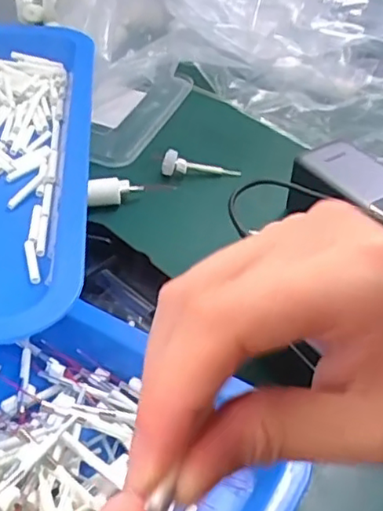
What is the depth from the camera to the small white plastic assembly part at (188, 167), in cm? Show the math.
Edges: (161, 171), (240, 172)
Actual size across the view ≈ 6.4 cm
Size in the image = √((240 - 161)² + (172 - 171)²) = 79 px
Focal length ≈ 620 px
Distance from the camera = focal length · actual size / size in the image = 620 · 6.4 / 79 = 50.2 cm
